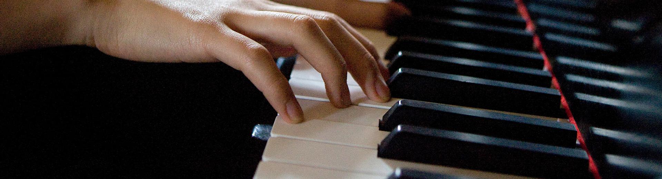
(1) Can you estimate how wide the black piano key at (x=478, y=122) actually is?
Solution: 10 mm
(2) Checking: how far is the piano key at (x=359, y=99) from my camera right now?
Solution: 309 mm
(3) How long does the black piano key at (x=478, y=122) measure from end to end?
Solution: 84 mm
